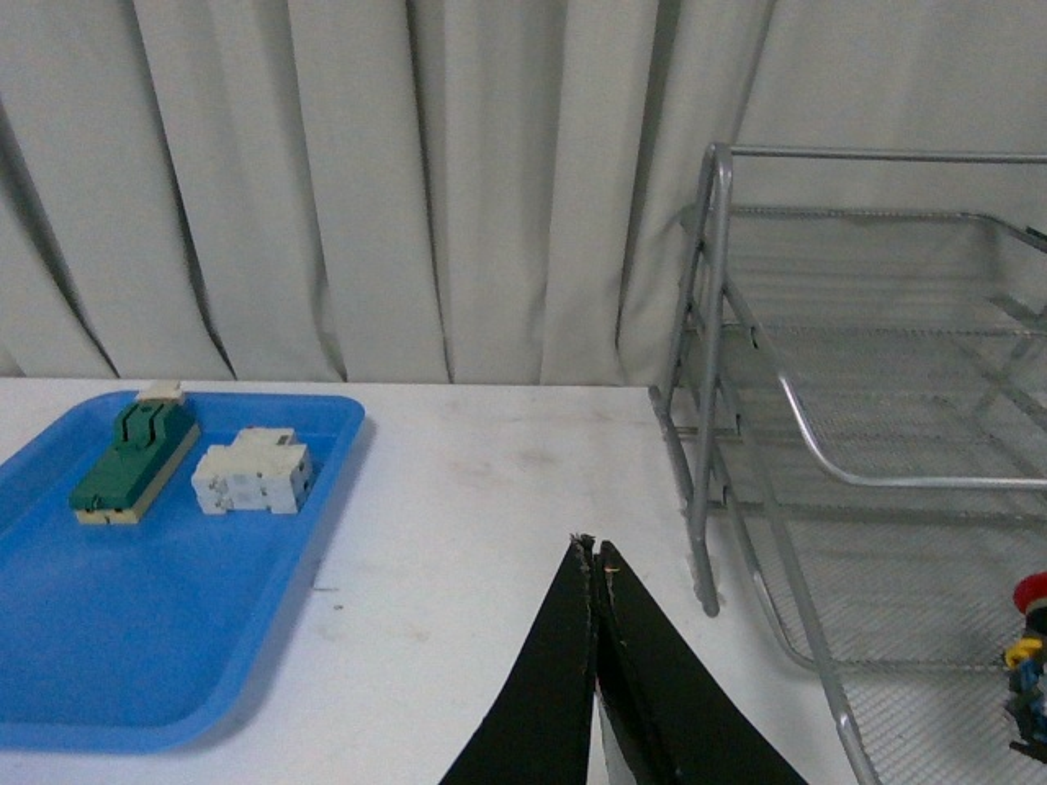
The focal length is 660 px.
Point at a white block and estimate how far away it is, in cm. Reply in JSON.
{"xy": [251, 471], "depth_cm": 49.8}
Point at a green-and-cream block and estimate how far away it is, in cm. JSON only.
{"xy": [136, 460], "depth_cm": 52.4}
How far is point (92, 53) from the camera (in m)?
0.505
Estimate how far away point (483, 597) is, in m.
0.448
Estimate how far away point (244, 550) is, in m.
0.483
